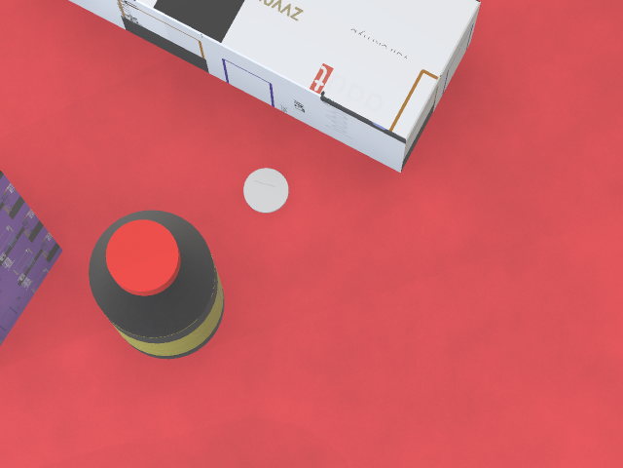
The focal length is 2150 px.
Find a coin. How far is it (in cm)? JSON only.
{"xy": [266, 190], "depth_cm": 103.9}
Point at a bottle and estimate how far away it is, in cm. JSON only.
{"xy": [157, 284], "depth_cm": 88.6}
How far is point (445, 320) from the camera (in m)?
1.030
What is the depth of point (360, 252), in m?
1.036
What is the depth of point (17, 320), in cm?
103.1
